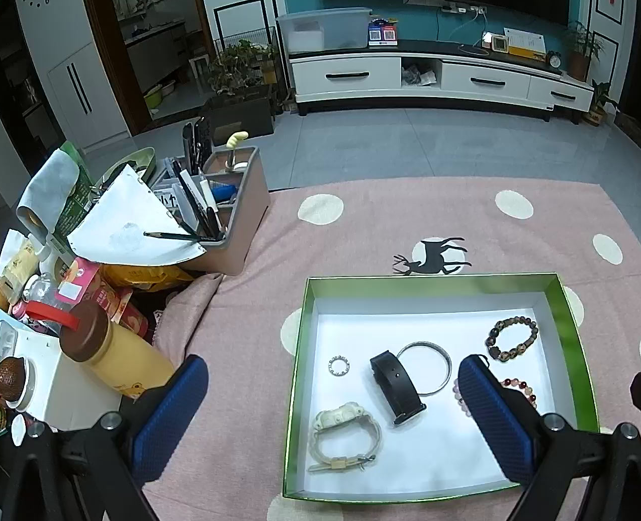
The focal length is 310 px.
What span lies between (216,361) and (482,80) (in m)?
1.911

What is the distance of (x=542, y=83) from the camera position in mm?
1316

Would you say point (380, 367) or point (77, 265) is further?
point (77, 265)

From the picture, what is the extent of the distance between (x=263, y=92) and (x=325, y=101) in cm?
37.3

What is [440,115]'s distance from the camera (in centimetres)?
157.5

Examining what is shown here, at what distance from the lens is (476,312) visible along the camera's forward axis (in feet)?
1.074

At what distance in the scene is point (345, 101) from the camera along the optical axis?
1644mm

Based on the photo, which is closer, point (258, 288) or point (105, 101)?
point (258, 288)

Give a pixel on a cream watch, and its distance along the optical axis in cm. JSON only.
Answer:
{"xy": [346, 435], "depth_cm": 26.6}

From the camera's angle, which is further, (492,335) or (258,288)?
(258,288)

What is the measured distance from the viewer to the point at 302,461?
0.243 meters

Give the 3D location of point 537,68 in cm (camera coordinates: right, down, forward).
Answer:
(130.4, -119.2, 125.5)

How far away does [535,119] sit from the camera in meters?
1.539

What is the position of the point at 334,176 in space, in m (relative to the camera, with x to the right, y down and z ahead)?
(0.056, -0.354, 1.275)

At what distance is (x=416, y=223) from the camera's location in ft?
1.435

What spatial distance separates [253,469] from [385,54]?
5.802 ft

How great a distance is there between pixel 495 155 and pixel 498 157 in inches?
0.74

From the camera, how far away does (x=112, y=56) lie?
1560 millimetres
